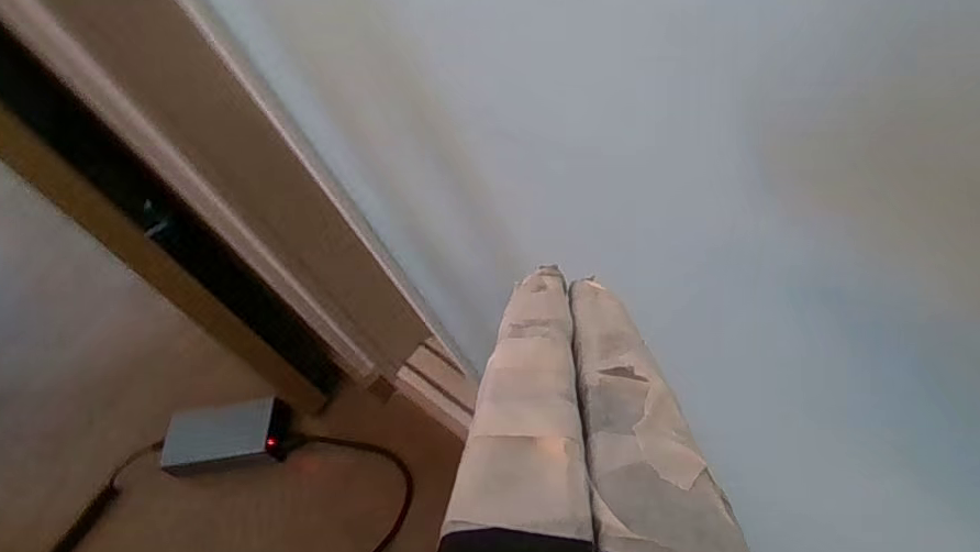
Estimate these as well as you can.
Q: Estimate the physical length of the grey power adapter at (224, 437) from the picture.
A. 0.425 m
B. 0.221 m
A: B
